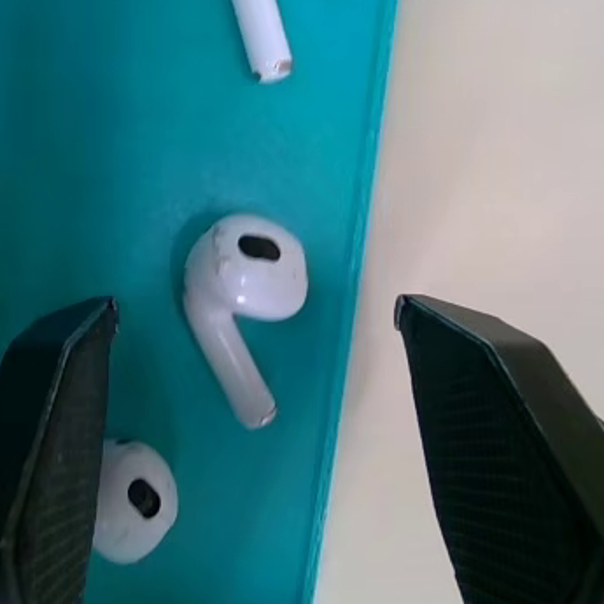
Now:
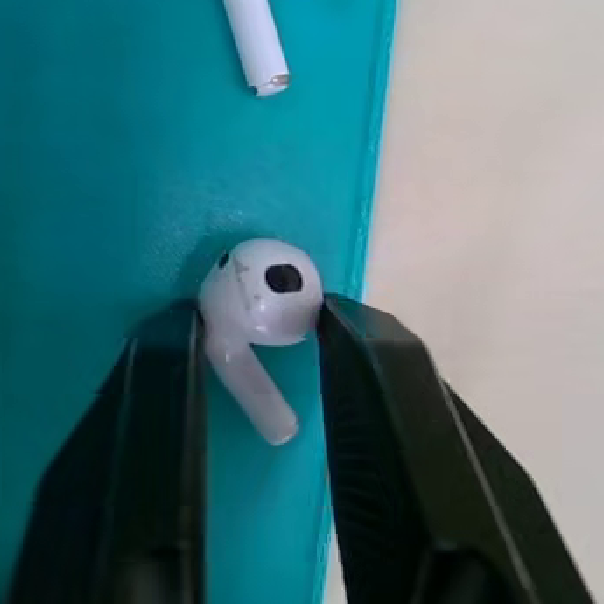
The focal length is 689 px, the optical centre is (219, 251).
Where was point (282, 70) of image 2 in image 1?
[285, 56]
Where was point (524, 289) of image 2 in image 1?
[518, 276]
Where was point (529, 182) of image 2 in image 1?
[525, 172]
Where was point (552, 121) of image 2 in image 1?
[548, 112]
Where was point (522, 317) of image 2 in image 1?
[516, 303]
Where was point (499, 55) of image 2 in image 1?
[498, 46]
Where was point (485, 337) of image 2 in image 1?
hidden
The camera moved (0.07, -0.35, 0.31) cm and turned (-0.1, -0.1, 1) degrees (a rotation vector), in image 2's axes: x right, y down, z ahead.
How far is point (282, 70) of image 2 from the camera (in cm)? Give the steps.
Match in image 1: (285, 56)
Lens distortion: small
Corrected for the turn = (285, 56) rotated by (0.1, 0.1, -1) degrees = (283, 54)
Parallax in y = 54 − 70 = -16 px
Pixels from centre = 54 − 251 = -197 px
Depth = (focal length × move down − pixels from centre × move ahead) ÷ parallax = (689 × (-0.35) − (-197) × 0.31) ÷ (-16) = (-241.15 − (-61.07)) ÷ (-16) = -180.08 ÷ (-16) = 11.3 cm
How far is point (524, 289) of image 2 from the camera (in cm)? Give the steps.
Match in image 1: (518, 276)
Lens distortion: small
Corrected for the turn = (518, 276) rotated by (0.1, 0.1, -1) degrees = (520, 270)
Parallax in y = 270 − 289 = -19 px
Pixels from centre = 270 − 251 = 19 px
Depth = (focal length × move down − pixels from centre × move ahead) ÷ parallax = (689 × (-0.35) − 19 × 0.31) ÷ (-19) = (-241.15 − 5.89) ÷ (-19) = -247.04 ÷ (-19) = 13.0 cm
